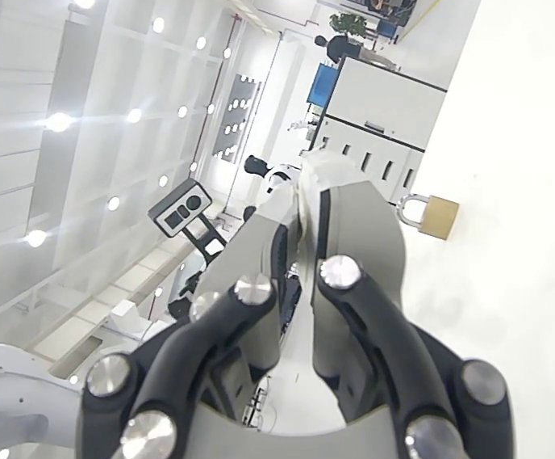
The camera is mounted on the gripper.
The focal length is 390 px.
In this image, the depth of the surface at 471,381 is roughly 2.9 inches.
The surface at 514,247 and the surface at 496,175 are 3.5 inches apart.
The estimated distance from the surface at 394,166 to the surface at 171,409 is 77.8 inches.
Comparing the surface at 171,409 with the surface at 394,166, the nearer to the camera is the surface at 171,409.
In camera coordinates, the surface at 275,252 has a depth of 3.9 inches.
